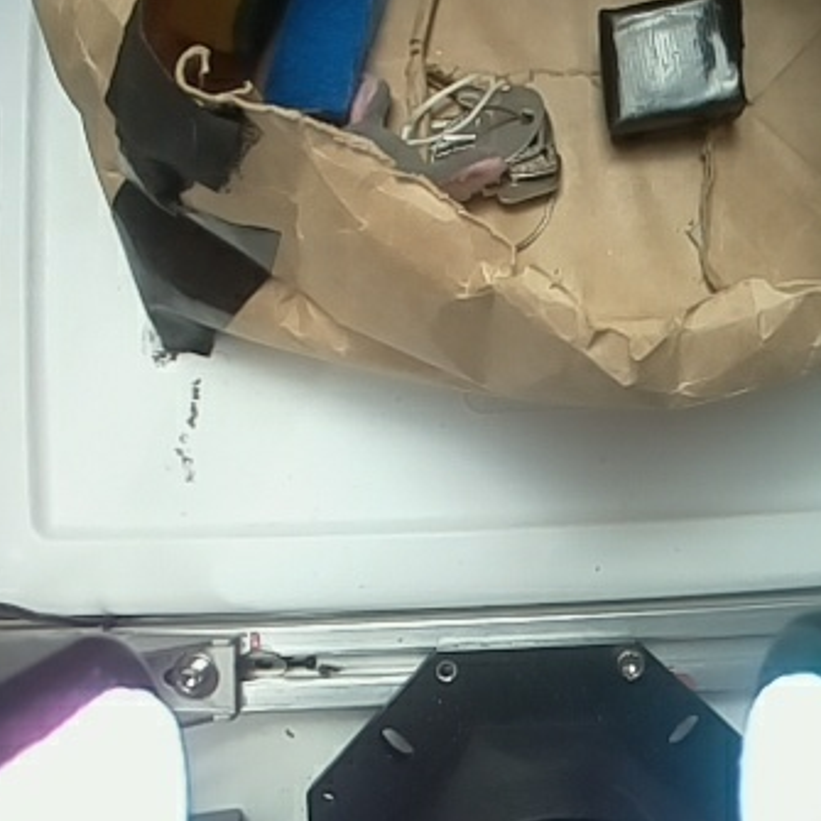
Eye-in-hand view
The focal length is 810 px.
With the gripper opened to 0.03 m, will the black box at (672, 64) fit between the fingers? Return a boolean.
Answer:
false
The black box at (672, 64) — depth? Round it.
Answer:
about 0.27 m
